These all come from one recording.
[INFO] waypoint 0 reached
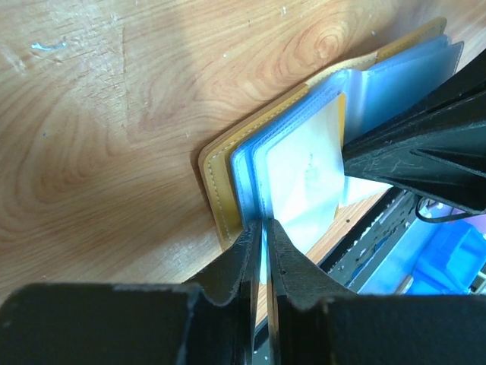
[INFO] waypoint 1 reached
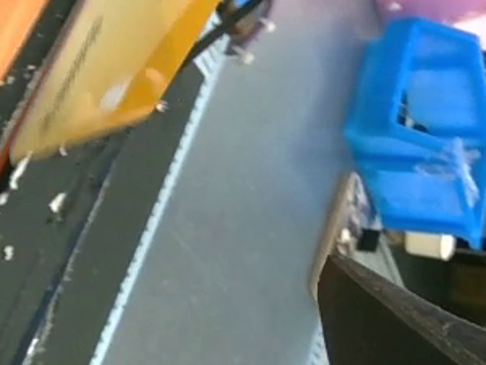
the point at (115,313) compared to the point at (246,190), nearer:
The point at (115,313).
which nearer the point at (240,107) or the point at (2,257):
The point at (2,257).
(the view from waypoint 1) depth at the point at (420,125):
912 millimetres.
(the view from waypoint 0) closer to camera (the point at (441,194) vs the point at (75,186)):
The point at (75,186).
